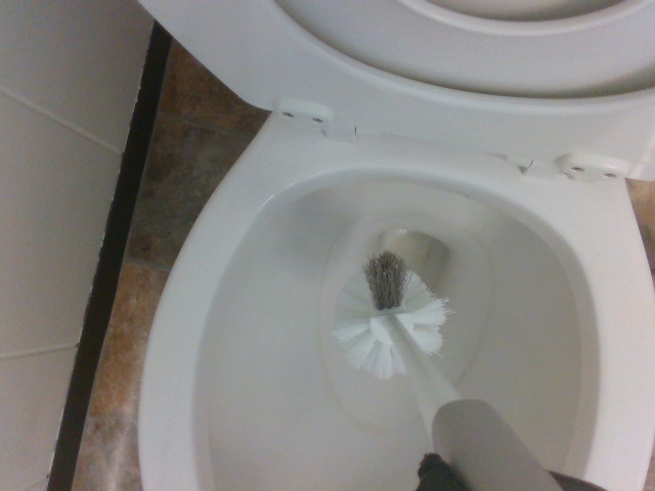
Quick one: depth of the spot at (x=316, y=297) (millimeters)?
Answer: Approximately 607 mm.
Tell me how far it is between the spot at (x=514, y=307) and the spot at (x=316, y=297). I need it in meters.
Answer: About 0.185 m.
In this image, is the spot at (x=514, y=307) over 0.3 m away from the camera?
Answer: yes
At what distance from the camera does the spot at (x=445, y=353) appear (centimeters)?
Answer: Close to 61.8 cm.
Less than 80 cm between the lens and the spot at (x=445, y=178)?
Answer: yes
